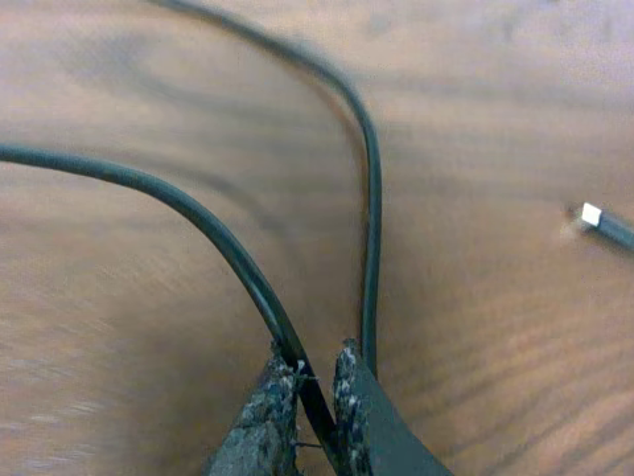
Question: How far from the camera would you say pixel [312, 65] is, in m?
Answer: 0.174 m

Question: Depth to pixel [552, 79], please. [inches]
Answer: 8.0 in

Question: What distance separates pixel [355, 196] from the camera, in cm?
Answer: 14.8 cm

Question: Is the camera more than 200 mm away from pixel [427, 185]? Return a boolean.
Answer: false

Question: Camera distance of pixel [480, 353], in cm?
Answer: 13.0 cm

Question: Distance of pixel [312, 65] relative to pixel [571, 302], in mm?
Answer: 129 mm

